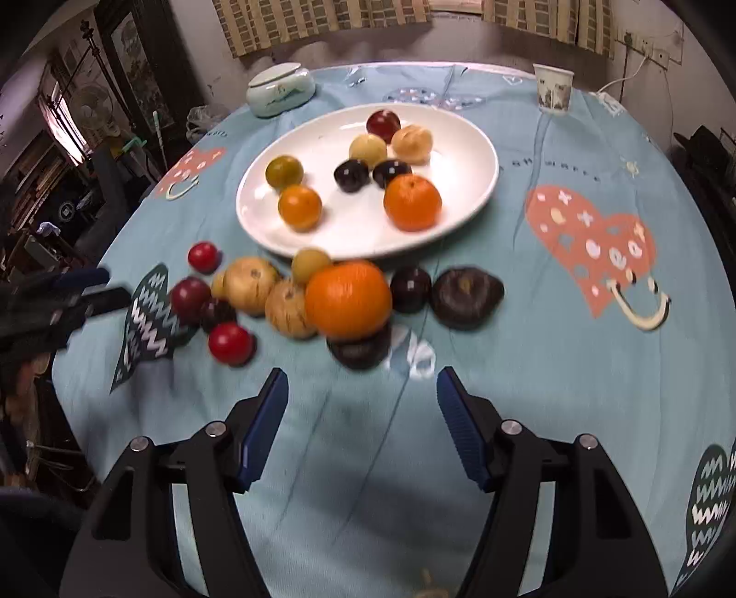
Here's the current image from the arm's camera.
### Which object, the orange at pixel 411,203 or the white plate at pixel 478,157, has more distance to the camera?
the white plate

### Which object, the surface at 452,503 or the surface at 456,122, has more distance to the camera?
the surface at 456,122

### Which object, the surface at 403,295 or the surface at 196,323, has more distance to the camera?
the surface at 196,323

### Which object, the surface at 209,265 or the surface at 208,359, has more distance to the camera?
the surface at 209,265

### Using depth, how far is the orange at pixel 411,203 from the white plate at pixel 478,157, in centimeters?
10.6 cm

